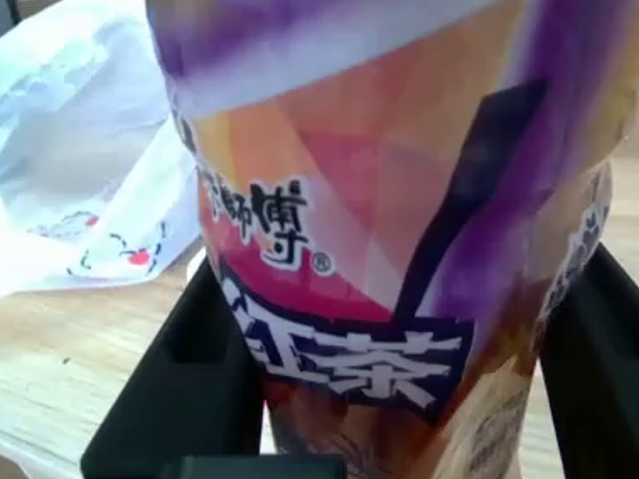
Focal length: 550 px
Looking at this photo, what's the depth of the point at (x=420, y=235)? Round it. The camera is 6 cm from the point at (x=420, y=235).
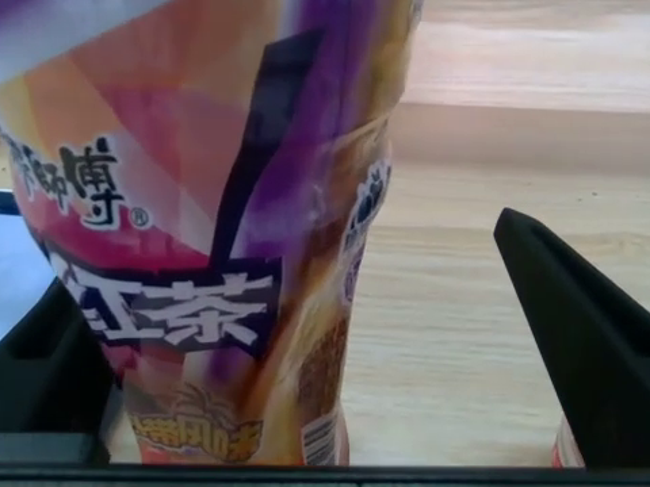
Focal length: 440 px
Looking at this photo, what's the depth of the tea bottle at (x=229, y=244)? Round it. The camera is 5 cm from the tea bottle at (x=229, y=244).
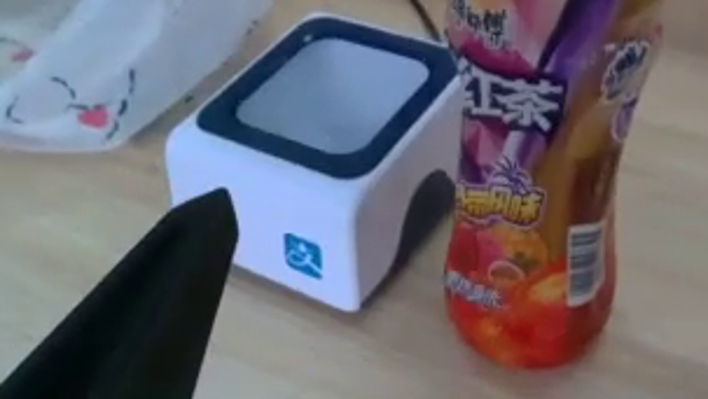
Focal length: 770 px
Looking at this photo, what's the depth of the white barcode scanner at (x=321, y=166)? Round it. The camera is 31 cm from the white barcode scanner at (x=321, y=166).
